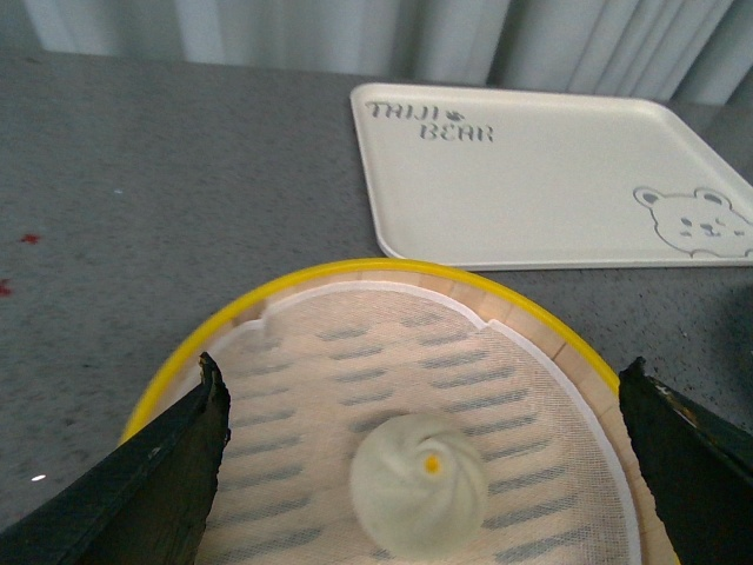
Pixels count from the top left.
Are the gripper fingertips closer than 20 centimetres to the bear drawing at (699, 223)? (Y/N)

N

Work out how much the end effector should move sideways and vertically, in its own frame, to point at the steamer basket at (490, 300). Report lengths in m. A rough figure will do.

Right by 0.05 metres, down by 0.06 metres

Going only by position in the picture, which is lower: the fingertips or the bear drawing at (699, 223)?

The fingertips

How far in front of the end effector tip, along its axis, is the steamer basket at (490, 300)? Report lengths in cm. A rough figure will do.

Approximately 14 centimetres

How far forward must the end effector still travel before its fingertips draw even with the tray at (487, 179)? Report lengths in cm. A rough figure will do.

Approximately 36 centimetres

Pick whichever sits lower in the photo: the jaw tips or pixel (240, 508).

Pixel (240, 508)

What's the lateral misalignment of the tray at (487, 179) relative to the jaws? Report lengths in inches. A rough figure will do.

Right by 4 inches

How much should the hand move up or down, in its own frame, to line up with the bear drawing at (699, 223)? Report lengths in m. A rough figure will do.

Down by 0.09 metres

